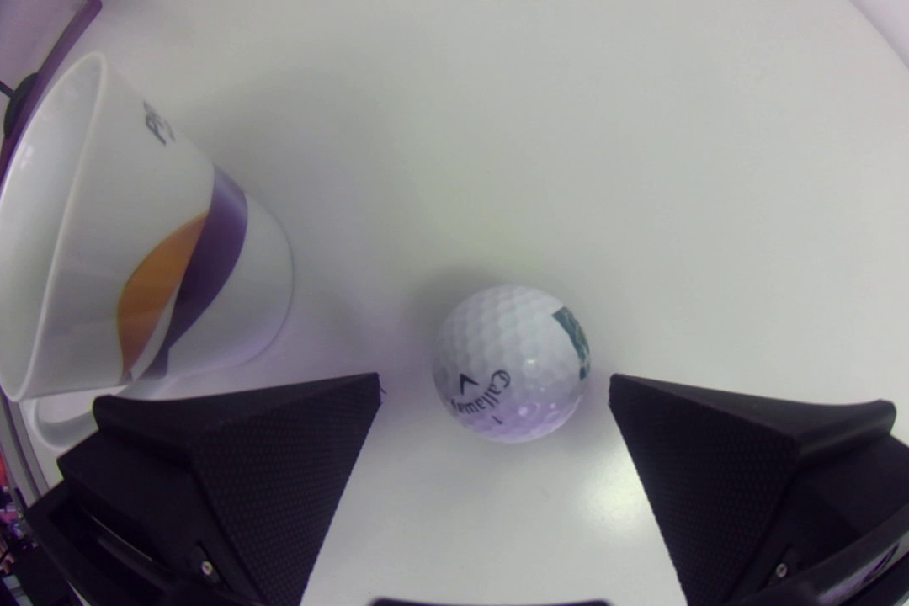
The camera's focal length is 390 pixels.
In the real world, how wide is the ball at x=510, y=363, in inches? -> 1.6 in
